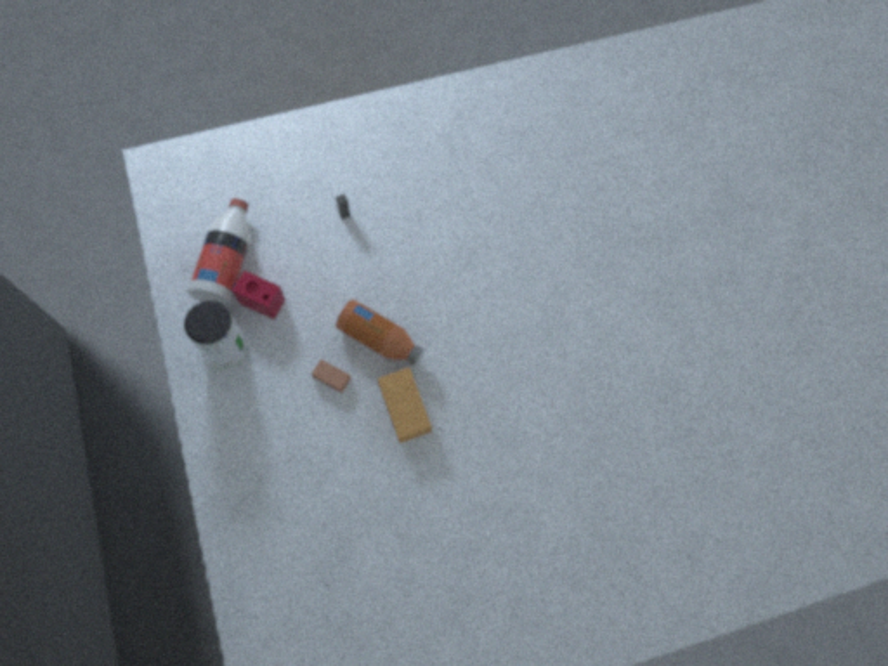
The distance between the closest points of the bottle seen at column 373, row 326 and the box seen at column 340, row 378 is 5 cm.
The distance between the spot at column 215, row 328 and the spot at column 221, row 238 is 18 cm.
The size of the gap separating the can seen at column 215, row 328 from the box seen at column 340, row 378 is 11 cm.
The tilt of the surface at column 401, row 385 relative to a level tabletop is 0°.
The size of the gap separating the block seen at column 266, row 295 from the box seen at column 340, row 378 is 10 cm.
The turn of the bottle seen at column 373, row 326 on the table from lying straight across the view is 31°.
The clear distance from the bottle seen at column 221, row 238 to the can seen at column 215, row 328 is 3 cm.
